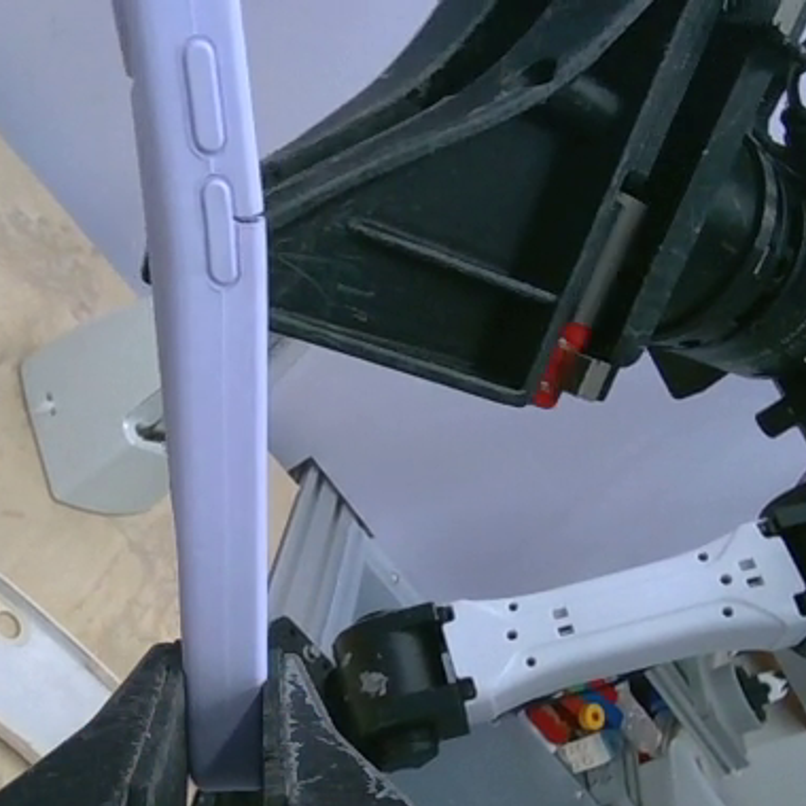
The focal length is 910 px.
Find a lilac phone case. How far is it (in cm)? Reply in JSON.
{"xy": [206, 425], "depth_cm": 10.9}
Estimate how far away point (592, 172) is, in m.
0.18
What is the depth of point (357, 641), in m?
0.54
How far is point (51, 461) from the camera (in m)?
0.56
